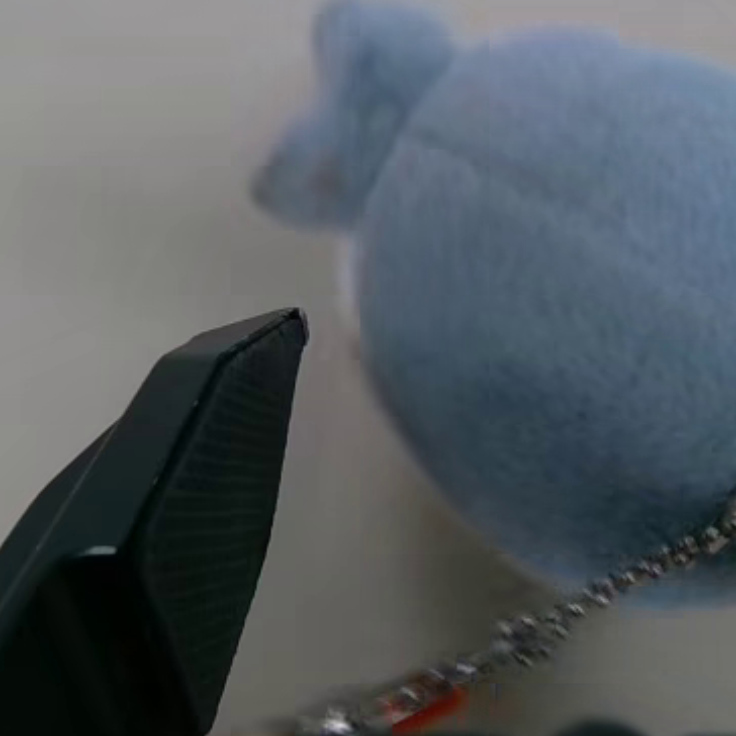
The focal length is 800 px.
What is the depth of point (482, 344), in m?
0.09
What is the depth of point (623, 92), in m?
0.10
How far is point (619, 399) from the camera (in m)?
0.09
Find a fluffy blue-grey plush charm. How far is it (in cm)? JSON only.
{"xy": [613, 253], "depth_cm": 8.8}
